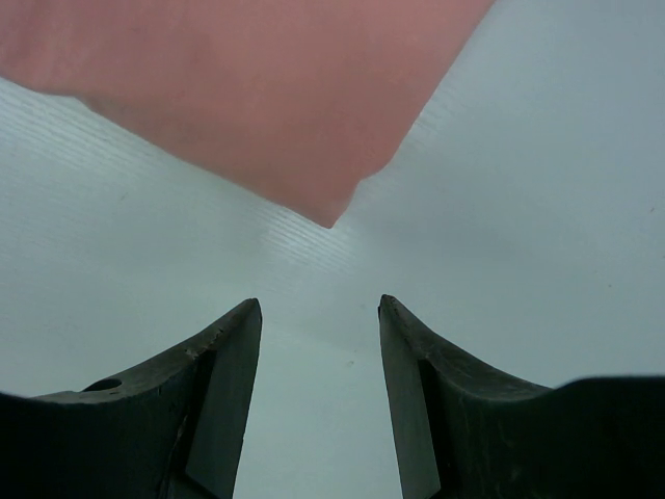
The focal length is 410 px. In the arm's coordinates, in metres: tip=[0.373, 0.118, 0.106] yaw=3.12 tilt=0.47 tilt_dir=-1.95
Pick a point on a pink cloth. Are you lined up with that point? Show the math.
Pink cloth: at (292, 98)
Where the gripper would land: (298, 225)
Offset right in the picture ≈ 0.000 m
Offset up in the picture ≈ 0.065 m
Picture right, in the arm's axes = (cos(yaw), sin(yaw)) = (cos(3.12), sin(3.12)) = (-1.000, 0.022)
Picture up, in the arm's axes = (-sin(yaw), cos(yaw)) = (-0.022, -1.000)
Move = offset right × picture right + offset up × picture up = 0.000 × (-1.000, 0.022) + 0.065 × (-0.022, -1.000) = (-0.001, -0.065) m
Target = tip + move = (0.373, 0.118) + (-0.001, -0.065) = (0.372, 0.053) m
Length of the move = √((-0.001)² + (-0.065)²) = 0.065 m
Lined up (within 0.02 m)? 0.065 ≥ 0.02, so no
